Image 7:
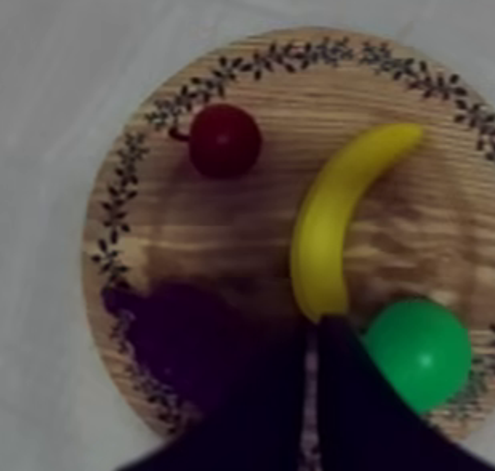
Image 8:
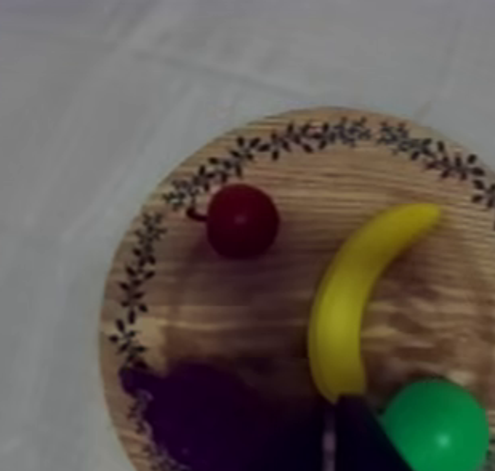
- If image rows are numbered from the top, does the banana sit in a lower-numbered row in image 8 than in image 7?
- no
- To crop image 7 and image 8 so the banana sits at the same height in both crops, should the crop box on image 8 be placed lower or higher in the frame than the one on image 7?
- lower
